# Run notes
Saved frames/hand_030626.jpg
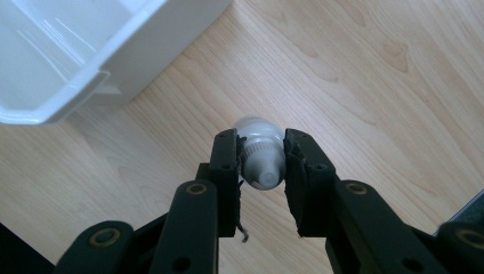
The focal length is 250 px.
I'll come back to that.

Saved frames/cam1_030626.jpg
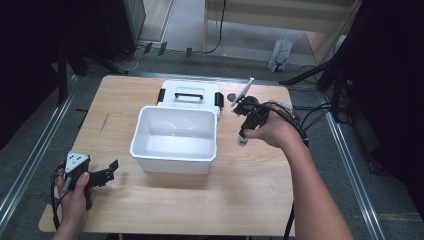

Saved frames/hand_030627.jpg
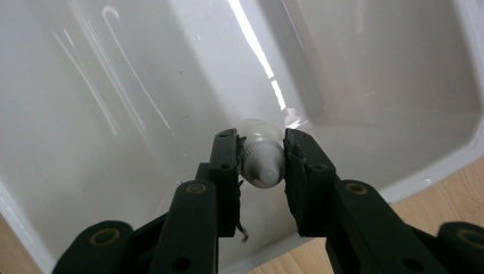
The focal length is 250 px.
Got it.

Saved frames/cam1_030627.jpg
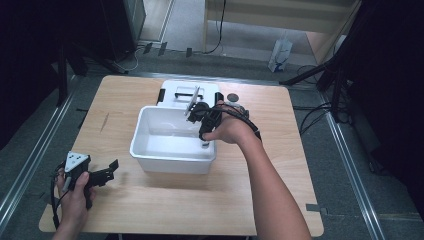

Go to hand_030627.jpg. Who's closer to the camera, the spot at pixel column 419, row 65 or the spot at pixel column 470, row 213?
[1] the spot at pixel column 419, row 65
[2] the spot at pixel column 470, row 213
1

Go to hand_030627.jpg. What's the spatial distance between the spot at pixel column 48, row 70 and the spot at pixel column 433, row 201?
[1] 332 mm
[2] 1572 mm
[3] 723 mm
1

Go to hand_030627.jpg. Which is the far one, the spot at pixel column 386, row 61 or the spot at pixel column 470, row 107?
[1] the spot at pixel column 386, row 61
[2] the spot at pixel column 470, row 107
1

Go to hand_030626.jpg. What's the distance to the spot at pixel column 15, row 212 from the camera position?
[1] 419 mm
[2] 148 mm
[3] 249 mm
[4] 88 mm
3

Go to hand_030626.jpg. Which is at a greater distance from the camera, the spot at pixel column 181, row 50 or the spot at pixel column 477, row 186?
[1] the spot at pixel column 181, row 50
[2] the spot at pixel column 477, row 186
2

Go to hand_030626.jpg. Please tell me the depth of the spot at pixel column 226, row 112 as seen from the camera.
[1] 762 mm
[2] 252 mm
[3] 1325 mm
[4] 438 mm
2

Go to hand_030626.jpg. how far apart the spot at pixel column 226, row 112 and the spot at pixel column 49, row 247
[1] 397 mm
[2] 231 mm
2

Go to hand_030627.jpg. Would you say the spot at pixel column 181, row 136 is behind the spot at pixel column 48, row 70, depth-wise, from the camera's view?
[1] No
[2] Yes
2

